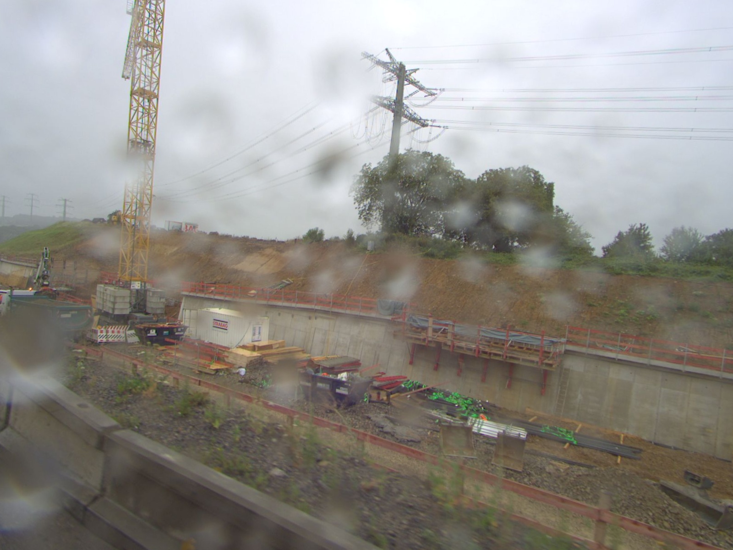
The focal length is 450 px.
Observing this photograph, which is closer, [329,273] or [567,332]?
[567,332]

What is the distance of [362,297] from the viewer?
3687 cm

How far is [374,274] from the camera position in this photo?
152 feet

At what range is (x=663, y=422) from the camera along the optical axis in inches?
1008

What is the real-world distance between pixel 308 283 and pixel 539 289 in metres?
22.9

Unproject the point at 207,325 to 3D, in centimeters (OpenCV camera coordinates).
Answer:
(-1303, 396, 3631)

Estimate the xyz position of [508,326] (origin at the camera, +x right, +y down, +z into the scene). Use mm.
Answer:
(8700, 3051, 28181)

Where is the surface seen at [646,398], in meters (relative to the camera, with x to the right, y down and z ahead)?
(15.87, 6.79, 26.28)

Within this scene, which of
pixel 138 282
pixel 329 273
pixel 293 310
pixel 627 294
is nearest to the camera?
pixel 627 294

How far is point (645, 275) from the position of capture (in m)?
36.2

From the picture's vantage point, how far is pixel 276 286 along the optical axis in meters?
49.0

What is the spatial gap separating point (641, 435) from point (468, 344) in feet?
34.6

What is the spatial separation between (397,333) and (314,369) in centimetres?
966

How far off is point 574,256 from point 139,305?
40064 millimetres

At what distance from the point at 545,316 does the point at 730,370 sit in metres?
11.2

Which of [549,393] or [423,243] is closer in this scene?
[549,393]

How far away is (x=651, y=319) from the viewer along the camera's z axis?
31674 mm

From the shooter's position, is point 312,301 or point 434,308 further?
point 312,301

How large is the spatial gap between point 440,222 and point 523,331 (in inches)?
1661

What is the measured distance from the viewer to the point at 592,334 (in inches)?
1221

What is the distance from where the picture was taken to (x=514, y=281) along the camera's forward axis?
39397 millimetres

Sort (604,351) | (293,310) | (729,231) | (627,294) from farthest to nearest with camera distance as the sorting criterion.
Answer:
(729,231) → (293,310) → (627,294) → (604,351)

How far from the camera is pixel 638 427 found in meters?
26.1
